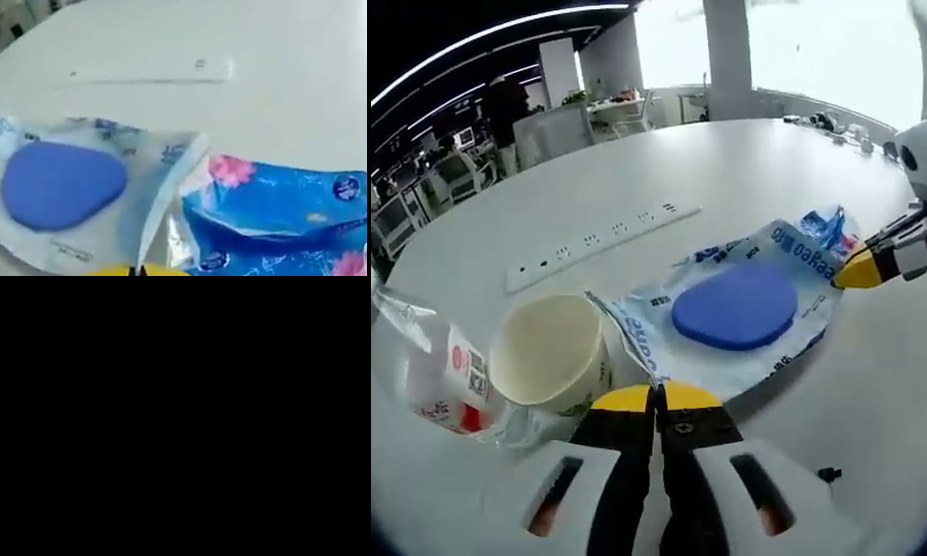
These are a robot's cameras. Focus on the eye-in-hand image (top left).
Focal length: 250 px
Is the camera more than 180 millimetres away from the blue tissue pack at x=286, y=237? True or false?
false
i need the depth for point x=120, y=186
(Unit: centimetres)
15.4
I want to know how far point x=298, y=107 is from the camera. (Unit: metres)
0.228
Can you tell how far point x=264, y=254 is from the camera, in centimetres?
13.5
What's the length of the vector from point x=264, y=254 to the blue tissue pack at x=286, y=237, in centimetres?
1.7
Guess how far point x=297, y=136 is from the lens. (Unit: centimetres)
20.5
